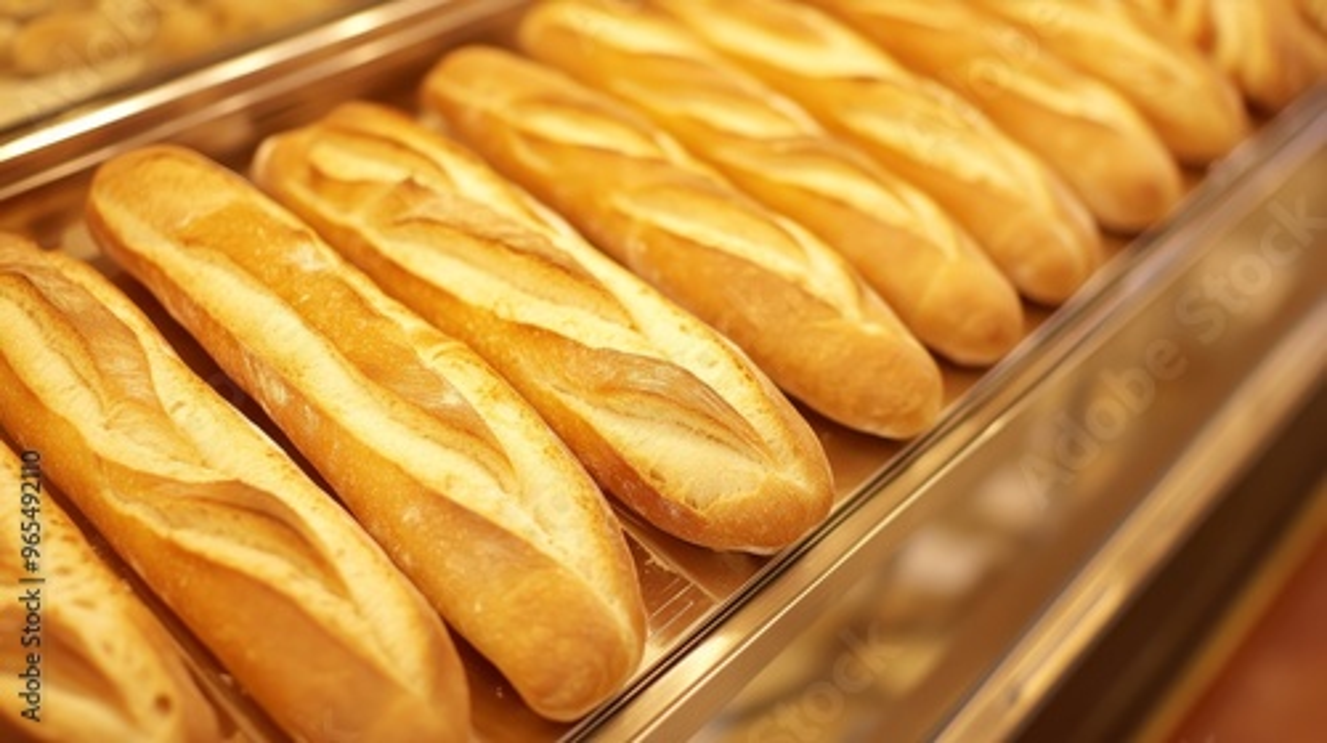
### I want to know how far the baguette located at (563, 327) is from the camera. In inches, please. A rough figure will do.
approx. 30 inches

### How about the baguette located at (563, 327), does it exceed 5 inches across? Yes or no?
no

